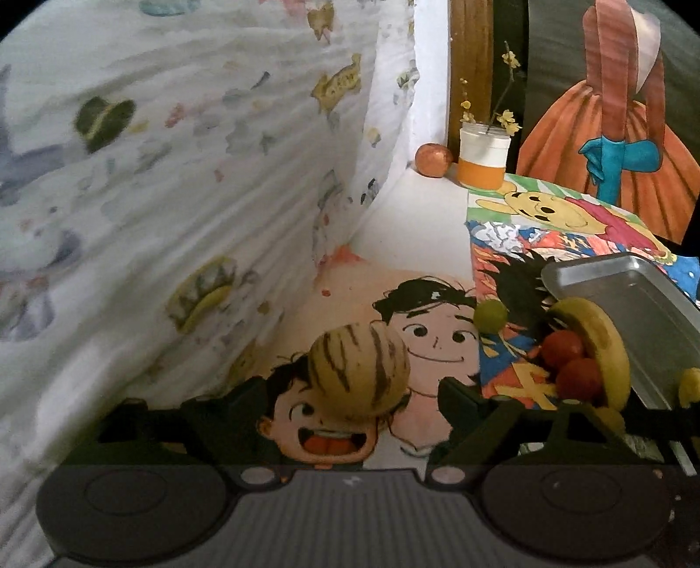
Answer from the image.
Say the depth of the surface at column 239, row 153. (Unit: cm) I'd estimate 10.3 centimetres.
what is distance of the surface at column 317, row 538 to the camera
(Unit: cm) I'd estimate 4.1 centimetres.
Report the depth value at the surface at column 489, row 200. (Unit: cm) Its depth is about 44.1 centimetres.
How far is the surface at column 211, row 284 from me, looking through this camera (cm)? It's 10.6 centimetres away.
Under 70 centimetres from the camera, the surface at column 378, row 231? Yes
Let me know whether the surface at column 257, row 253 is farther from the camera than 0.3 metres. No
